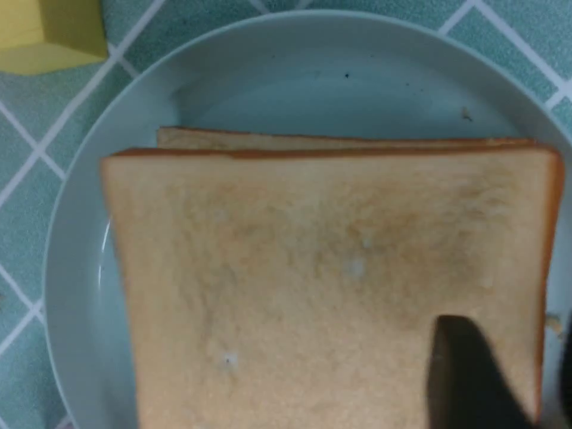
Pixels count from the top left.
3D dist the plate located at (75, 268) to the spot at pixel (504, 50) (inches) = 7
